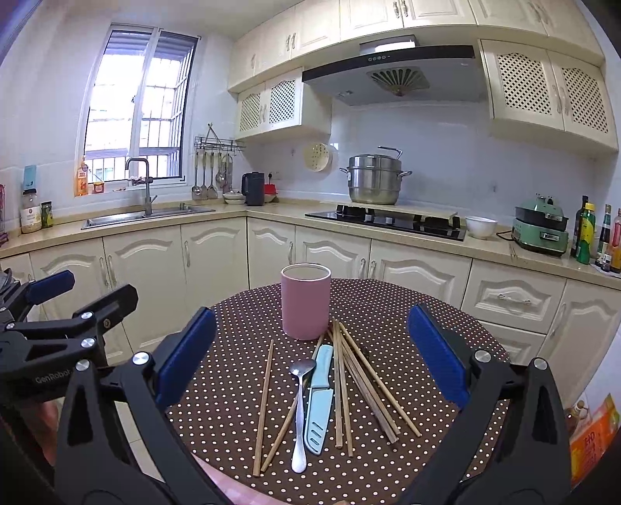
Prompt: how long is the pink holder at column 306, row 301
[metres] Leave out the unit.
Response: 0.131

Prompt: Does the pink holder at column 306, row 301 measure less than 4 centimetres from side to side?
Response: No

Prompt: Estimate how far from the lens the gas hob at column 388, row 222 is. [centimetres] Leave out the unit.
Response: 95.1

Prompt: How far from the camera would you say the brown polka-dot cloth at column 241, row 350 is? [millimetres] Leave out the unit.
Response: 324

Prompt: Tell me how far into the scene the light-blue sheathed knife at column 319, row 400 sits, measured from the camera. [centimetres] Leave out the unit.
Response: 23.4

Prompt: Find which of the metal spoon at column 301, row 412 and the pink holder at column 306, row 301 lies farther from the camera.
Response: pink holder

